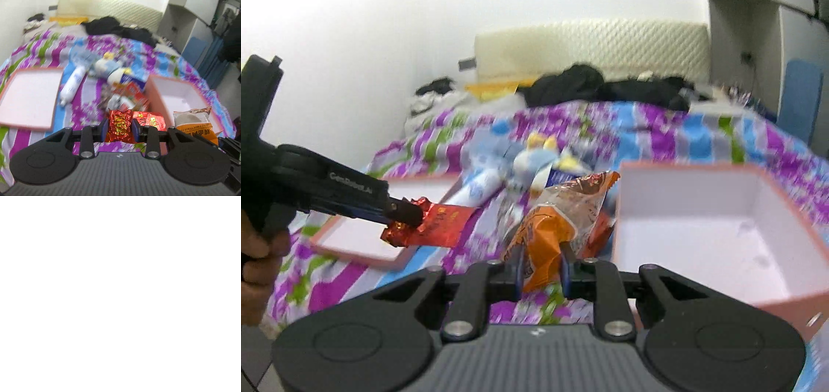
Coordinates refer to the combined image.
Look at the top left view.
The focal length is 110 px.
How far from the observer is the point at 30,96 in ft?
1.226

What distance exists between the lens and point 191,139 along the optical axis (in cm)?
7.4

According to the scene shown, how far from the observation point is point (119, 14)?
150.9 cm

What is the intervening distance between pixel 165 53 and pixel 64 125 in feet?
2.780

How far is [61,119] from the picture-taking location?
14.10 inches

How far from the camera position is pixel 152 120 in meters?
0.158

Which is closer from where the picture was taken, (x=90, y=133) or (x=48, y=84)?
(x=90, y=133)

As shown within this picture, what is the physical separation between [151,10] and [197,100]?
70.99 inches

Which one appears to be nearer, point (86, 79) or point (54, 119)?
point (54, 119)

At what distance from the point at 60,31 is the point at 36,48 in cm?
29.7

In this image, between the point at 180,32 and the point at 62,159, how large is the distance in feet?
7.813

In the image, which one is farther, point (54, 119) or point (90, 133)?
point (54, 119)

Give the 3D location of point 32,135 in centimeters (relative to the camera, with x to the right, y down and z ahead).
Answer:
(-29.2, 13.6, 27.1)

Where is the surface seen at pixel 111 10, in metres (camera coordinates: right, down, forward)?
(-0.147, -1.360, 1.443)

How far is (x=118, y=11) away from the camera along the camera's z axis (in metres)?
1.469

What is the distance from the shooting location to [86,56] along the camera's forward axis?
55.2 centimetres

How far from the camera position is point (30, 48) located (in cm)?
56.5

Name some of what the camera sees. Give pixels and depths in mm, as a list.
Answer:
- shallow pink lid (30,96): 371 mm
- crinkled red foil snack (119,125): 154 mm
- bed (84,108): 412 mm
- plush toy (108,66): 496 mm
